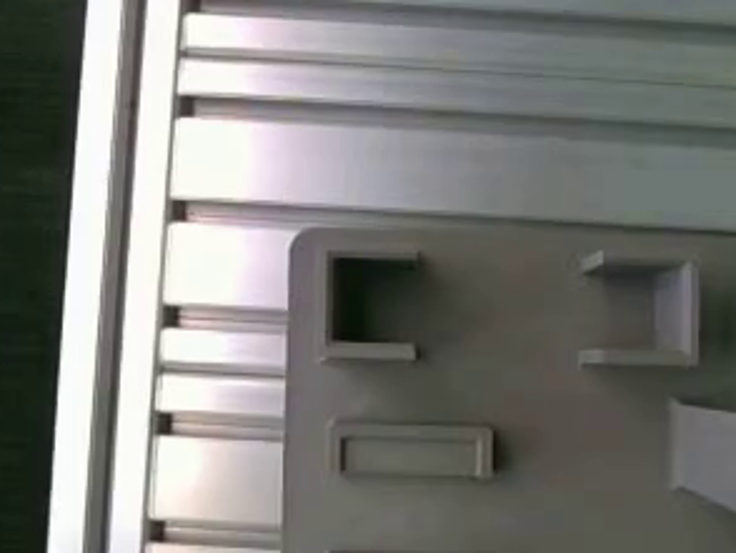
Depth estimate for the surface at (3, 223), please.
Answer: approximately 48.2 in
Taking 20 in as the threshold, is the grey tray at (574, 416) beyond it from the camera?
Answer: no
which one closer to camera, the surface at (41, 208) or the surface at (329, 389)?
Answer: the surface at (329, 389)
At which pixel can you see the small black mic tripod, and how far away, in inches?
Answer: no small black mic tripod in view
